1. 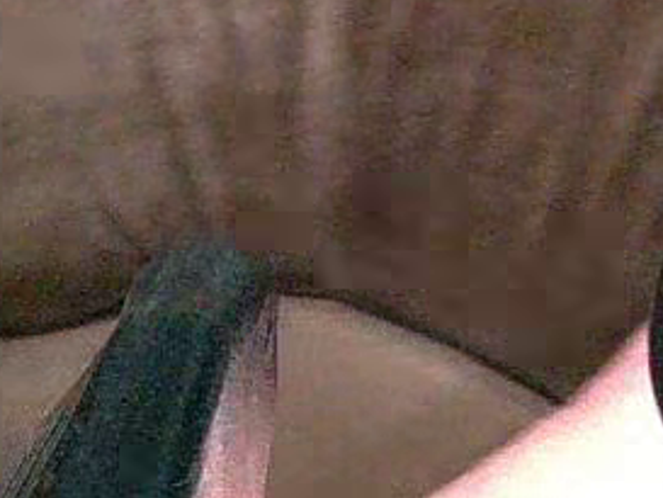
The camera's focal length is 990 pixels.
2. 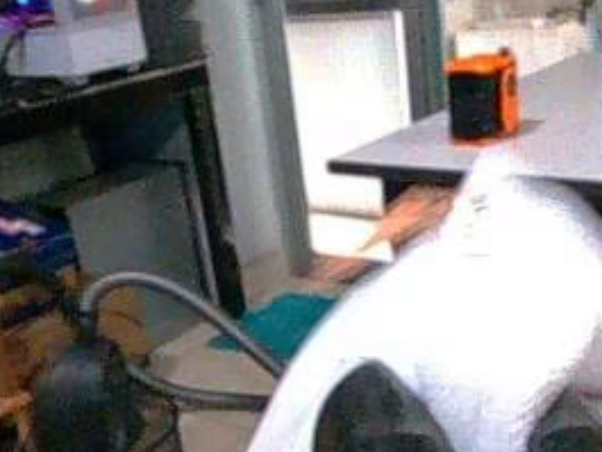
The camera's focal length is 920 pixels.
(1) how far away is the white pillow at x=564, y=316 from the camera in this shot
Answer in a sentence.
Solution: That's 9.0 centimetres.
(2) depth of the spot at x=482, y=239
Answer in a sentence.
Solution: I'd say 10.8 centimetres.
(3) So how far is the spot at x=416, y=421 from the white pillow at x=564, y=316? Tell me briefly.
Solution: approx 2.2 centimetres
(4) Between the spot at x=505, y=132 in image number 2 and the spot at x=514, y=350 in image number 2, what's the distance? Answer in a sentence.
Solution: It's about 89.0 centimetres.
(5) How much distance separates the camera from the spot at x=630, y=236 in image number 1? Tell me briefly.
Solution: 54.1 centimetres from the camera.
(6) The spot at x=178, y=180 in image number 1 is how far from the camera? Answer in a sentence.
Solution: The camera is 61.1 centimetres from the spot at x=178, y=180 in image number 1.
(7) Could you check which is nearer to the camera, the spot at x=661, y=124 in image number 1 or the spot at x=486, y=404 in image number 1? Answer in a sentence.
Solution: It's the spot at x=661, y=124 in image number 1.
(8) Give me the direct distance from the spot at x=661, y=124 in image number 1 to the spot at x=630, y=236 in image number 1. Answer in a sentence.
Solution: I'd say 6.5 centimetres.
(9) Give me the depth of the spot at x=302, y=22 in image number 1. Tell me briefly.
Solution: Maybe 58.3 centimetres.
